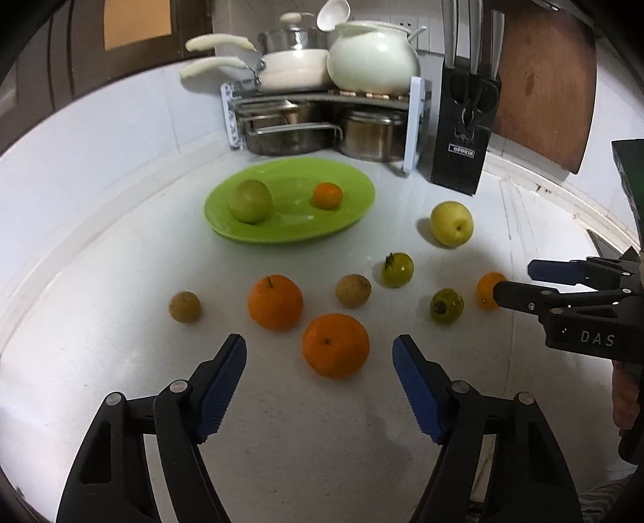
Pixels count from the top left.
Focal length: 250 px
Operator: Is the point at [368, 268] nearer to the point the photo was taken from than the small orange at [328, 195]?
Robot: yes
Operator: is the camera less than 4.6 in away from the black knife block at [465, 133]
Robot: no
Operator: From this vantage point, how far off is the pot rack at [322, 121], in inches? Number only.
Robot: 16.6
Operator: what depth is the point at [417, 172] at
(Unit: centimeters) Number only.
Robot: 38.7
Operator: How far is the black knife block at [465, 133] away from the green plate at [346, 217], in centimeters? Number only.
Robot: 24.4
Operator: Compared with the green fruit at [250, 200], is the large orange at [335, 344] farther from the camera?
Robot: no
